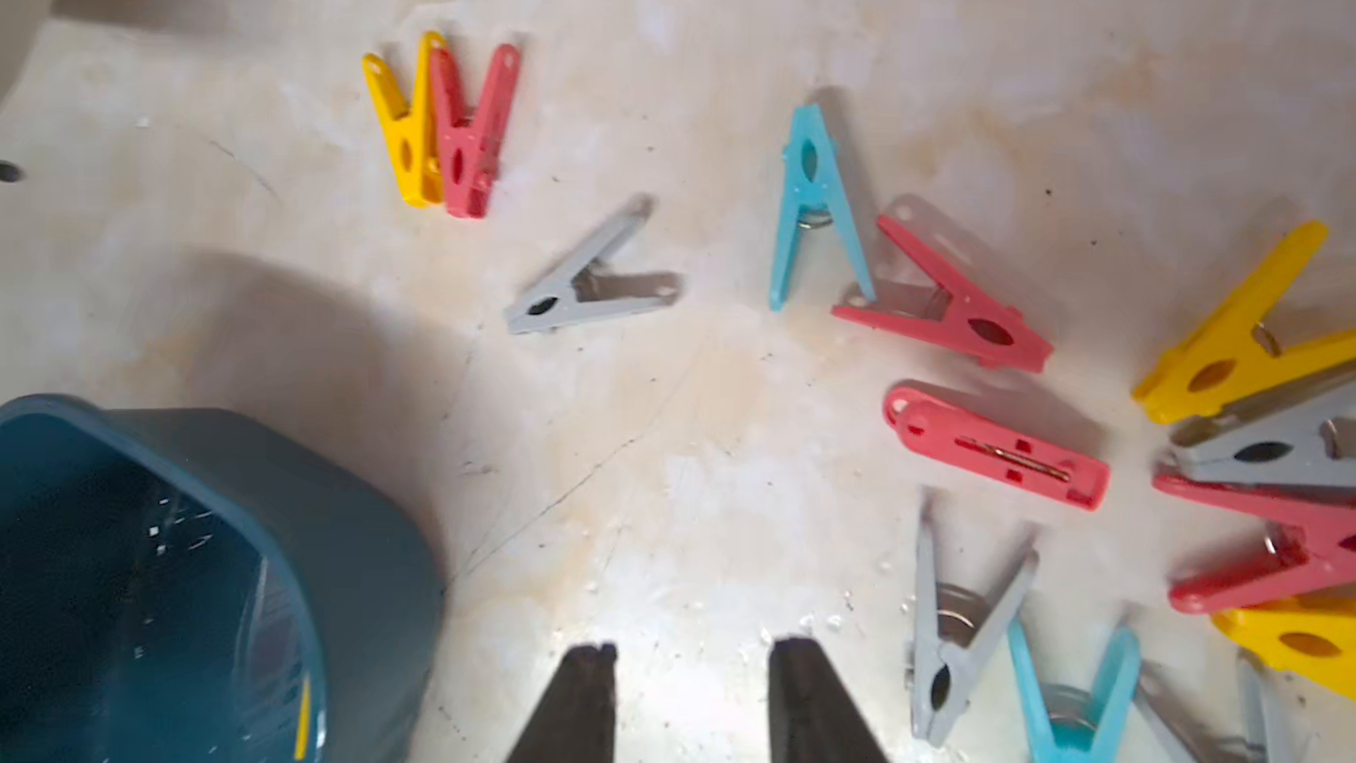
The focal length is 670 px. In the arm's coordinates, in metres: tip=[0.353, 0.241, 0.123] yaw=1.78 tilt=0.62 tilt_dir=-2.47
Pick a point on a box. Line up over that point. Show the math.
Box: pixel (140, 555)
Where the gripper would land: (811, 534)
Error right in the image ≈ -0.269 m
Error up in the image ≈ -0.027 m
Image right, in the arm's axes = (cos(yaw), sin(yaw)) = (cos(1.78), sin(1.78)) = (-0.208, 0.978)
Image up, in the arm's axes = (-sin(yaw), cos(yaw)) = (-0.978, -0.208)
Move = error right × image right + error up × image up = -0.269 × (-0.208, 0.978) + (-0.027) × (-0.978, -0.208) = (0.082, -0.257) m
Target = tip + move = (0.353, 0.241) + (0.082, -0.257) = (0.435, -0.016) m
Distance to move = √(0.082² + (-0.257)²) = 0.270 m
Already lined up (within 0.02 m)? 0.270 ≥ 0.02, so no
